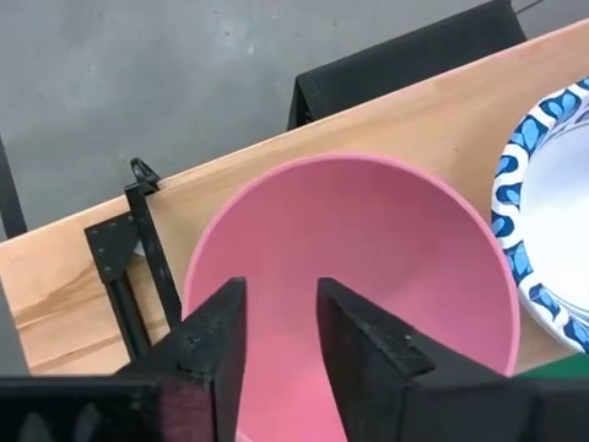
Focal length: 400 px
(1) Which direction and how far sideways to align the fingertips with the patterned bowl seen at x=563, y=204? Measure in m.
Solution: 0.198 metres to the right.
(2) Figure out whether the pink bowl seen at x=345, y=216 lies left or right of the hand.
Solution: My answer: right.
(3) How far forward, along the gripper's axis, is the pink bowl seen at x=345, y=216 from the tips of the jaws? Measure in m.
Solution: Still 0.119 metres.
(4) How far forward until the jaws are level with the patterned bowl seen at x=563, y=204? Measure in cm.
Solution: 15.2 centimetres along the approach axis.
